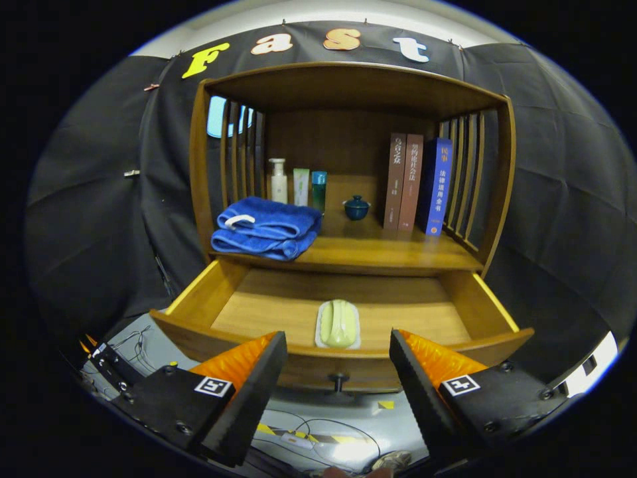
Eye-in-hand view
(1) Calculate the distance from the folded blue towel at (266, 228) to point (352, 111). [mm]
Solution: 480 mm.
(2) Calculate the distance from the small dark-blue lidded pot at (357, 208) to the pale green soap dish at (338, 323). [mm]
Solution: 332 mm.
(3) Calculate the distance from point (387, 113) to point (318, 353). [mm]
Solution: 689 mm.
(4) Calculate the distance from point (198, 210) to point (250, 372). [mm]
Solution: 349 mm.
